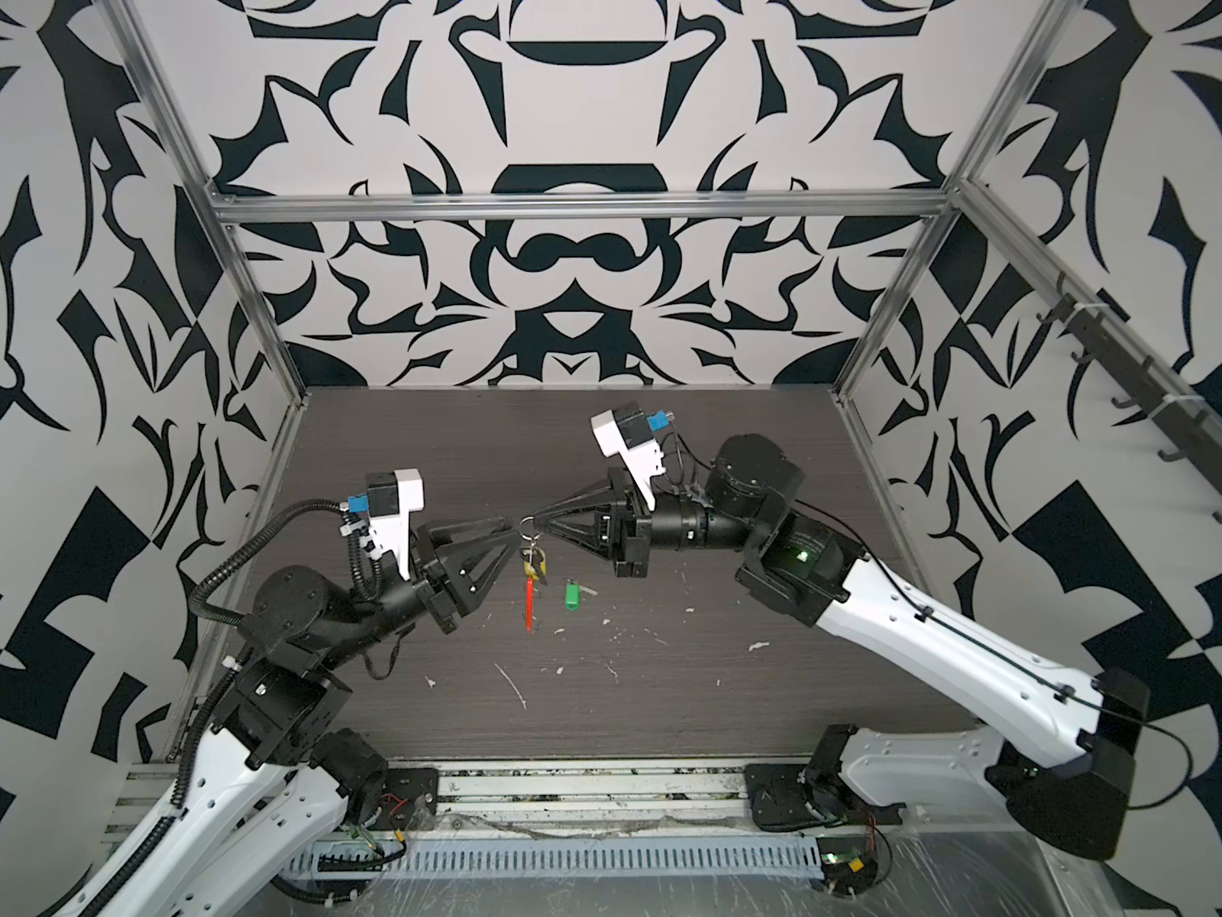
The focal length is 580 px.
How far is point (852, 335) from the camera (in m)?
1.171
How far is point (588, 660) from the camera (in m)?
0.871
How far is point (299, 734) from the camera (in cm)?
47.1
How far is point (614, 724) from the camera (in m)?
0.812
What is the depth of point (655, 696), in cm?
83.7
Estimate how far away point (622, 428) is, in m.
0.494
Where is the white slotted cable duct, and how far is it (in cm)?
(303, 856), 71.6 cm
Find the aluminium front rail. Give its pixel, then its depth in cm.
(536, 794), 76.1 cm
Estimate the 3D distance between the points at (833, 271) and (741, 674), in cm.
73.6
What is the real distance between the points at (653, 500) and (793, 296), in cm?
79.3
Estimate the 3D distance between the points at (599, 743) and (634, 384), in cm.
73.7
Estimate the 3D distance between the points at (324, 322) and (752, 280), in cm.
83.1
